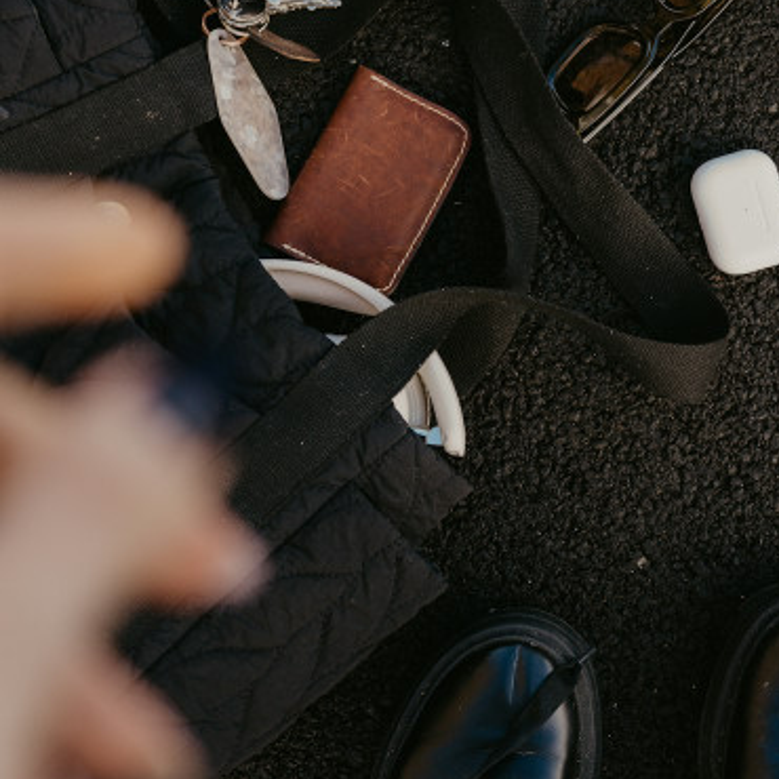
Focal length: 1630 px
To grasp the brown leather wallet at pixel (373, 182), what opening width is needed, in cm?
That'd be about 6.0 cm.
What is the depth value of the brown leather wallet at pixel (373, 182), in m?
The depth is 0.722 m.
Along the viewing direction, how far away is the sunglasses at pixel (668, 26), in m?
It's about 0.734 m away.
